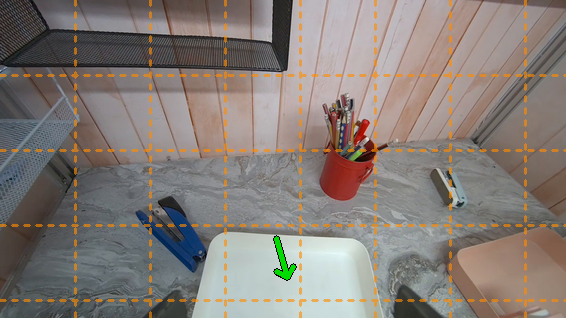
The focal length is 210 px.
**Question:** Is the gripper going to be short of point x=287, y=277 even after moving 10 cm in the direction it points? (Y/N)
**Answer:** Y.

